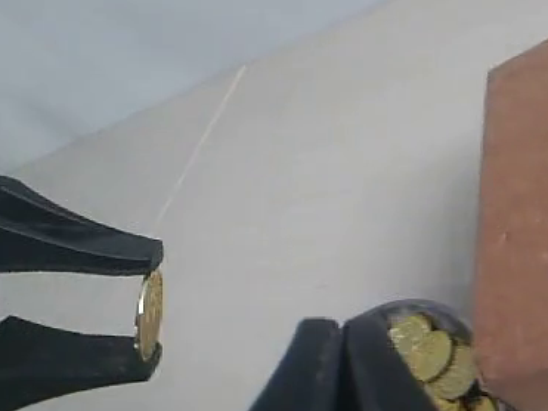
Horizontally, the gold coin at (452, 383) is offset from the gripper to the right.
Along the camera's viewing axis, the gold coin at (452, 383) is 43.0cm out.
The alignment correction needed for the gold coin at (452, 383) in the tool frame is 7.1cm right and 19.6cm down.
